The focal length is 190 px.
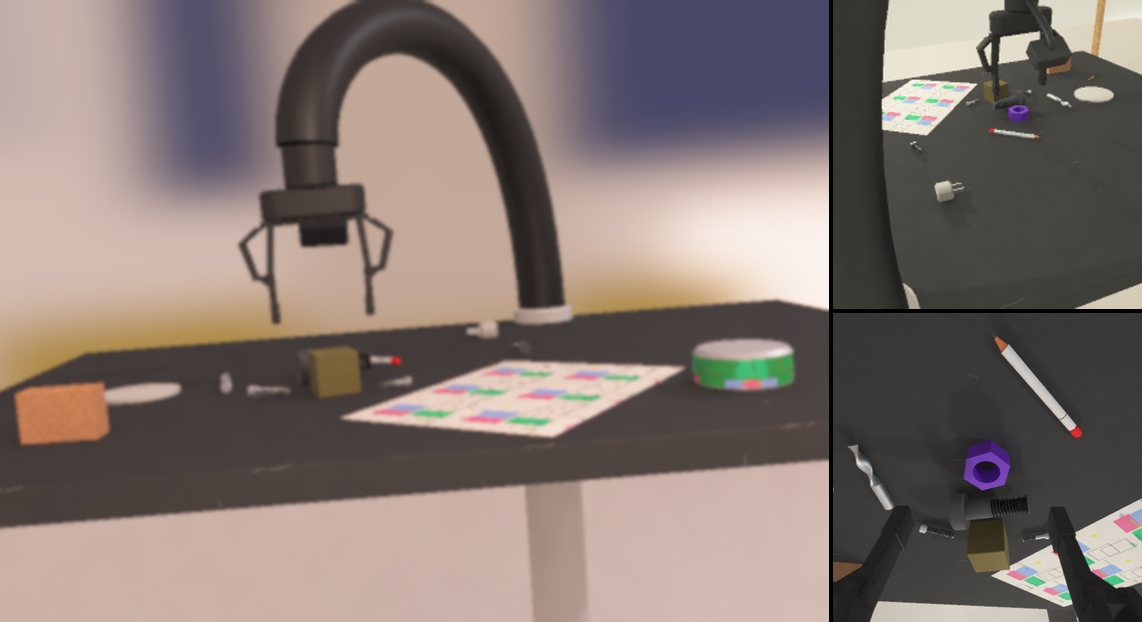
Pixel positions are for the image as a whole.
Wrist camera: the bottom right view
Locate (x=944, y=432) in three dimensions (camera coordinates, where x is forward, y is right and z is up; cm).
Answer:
(16.9, -3.9, 3.2)

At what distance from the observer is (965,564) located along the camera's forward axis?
310 mm

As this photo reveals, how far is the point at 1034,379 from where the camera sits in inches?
5.33

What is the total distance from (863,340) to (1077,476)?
0.214 metres

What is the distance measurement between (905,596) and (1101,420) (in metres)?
0.470

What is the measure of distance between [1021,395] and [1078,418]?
0.174 feet

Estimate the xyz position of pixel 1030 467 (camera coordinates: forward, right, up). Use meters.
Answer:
(0.190, 0.043, 0.000)

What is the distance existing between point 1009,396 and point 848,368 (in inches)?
4.83

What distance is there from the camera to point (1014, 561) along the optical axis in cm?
30.0

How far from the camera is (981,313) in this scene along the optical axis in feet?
0.392

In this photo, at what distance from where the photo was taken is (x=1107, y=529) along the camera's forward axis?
0.247 meters

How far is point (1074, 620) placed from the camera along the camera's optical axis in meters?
1.531

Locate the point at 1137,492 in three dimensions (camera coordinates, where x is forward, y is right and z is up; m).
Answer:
(0.208, 0.164, -0.027)

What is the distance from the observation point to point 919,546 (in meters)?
0.280

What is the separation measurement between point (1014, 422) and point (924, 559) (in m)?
0.265

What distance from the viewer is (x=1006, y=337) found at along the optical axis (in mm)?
127

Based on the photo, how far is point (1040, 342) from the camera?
5.04 inches
